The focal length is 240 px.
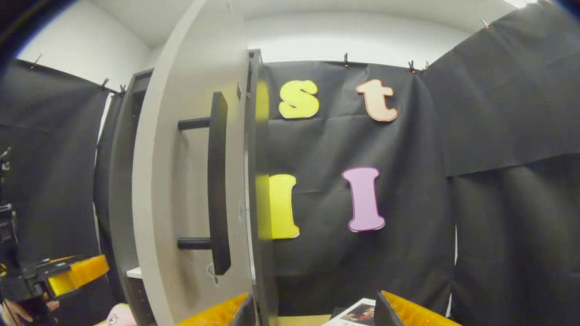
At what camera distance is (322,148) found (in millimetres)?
989

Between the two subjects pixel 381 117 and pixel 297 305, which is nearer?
pixel 297 305

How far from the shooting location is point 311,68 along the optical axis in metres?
1.11

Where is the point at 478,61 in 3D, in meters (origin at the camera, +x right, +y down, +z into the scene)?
(0.775, -0.569, 0.675)

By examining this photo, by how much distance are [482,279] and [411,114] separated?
3.089 feet

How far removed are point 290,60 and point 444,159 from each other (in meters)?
0.96

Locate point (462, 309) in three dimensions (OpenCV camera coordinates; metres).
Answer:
(0.849, 0.770, 0.687)

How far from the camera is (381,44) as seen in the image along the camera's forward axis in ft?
3.86

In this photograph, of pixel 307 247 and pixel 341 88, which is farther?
pixel 341 88

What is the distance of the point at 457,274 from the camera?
785 mm

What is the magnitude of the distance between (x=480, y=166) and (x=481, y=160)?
0.104ft

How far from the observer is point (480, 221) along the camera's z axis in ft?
2.35

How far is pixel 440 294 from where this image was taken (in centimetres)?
76.2

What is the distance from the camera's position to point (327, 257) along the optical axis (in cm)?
83.8

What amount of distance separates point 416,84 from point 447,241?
3.006 ft

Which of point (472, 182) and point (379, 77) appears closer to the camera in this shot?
point (472, 182)

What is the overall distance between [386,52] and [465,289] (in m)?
1.51

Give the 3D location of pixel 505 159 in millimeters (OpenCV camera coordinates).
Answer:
(794, -73, 603)

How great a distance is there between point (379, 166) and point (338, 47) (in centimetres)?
83.7

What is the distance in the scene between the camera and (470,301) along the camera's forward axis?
65.6 centimetres

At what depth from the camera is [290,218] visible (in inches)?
34.23
